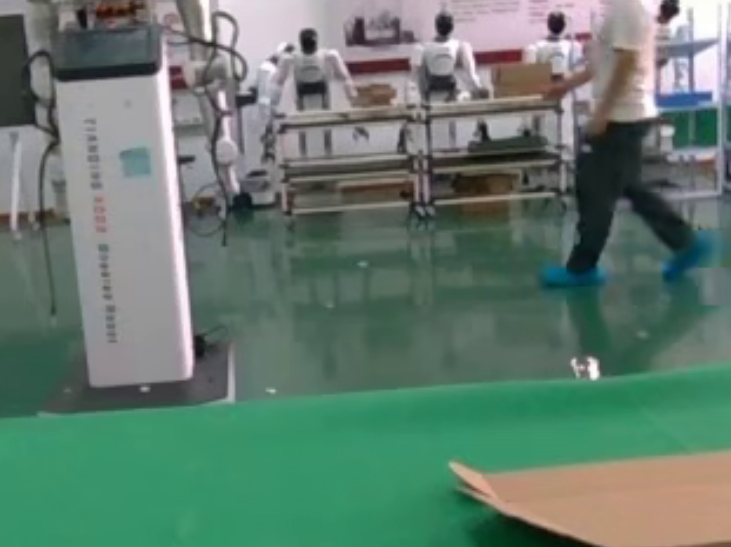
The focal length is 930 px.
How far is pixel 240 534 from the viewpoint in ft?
2.158

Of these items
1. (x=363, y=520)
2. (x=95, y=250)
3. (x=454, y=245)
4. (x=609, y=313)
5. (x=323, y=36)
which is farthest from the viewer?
(x=323, y=36)

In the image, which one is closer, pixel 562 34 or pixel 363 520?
pixel 363 520

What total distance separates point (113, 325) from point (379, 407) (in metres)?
2.086

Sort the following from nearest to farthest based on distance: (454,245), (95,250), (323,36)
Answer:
1. (95,250)
2. (454,245)
3. (323,36)

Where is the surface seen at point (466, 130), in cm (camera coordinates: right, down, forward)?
(62.6, -90.9, 612.3)

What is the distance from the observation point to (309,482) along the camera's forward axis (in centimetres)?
74.0

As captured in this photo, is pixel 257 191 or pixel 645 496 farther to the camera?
pixel 257 191

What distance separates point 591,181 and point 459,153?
194.5 centimetres

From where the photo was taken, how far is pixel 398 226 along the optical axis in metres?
5.541

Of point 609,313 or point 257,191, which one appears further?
point 257,191

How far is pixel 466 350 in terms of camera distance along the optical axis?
3.522 meters

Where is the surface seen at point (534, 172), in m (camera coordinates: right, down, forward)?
(1.065, -0.640, 6.186)

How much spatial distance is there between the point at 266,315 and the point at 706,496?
3.444 m

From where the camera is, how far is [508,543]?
640mm

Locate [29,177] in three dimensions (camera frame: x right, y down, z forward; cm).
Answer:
(-239.0, -69.3, 637.8)

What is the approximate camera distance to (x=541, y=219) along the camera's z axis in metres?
5.586

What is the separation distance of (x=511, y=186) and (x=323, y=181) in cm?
120.6

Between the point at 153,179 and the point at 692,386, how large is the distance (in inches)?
81.93

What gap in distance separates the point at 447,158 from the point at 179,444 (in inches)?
210.51

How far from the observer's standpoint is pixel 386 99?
6140 mm

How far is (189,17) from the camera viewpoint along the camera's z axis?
108.34 inches

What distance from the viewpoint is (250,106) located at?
20.068 feet
